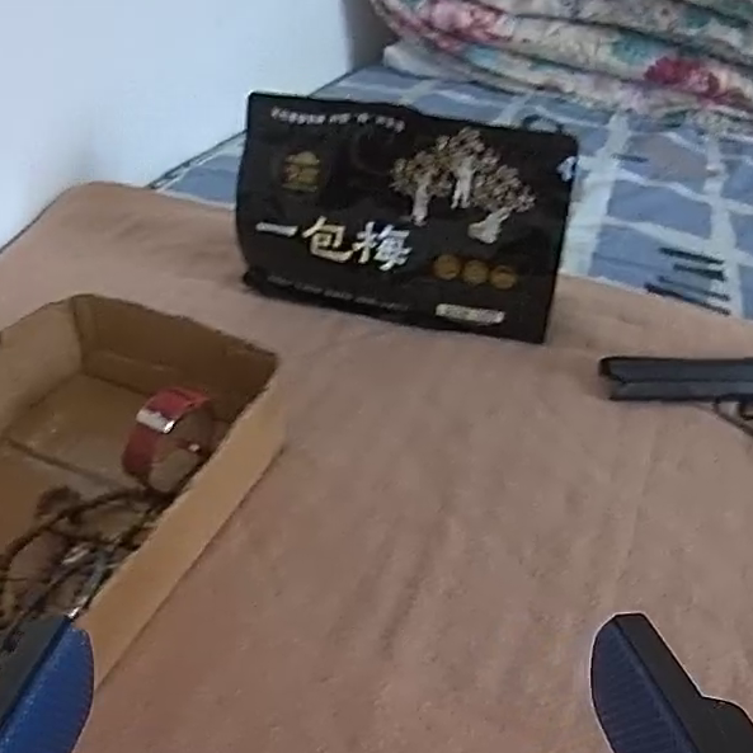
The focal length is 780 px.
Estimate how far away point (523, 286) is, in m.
0.529
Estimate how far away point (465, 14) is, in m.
1.058
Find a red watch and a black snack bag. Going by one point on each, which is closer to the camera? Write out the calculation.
Red watch: pixel (170, 438), depth ≈ 39.1 cm
Black snack bag: pixel (382, 210), depth ≈ 53.5 cm
Depths: 39.1 < 53.5
Closer to the camera: red watch
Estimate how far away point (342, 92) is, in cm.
110.6
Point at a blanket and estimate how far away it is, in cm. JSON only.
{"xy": [650, 9], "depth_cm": 96.1}
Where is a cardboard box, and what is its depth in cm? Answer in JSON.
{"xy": [37, 410], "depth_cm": 47.3}
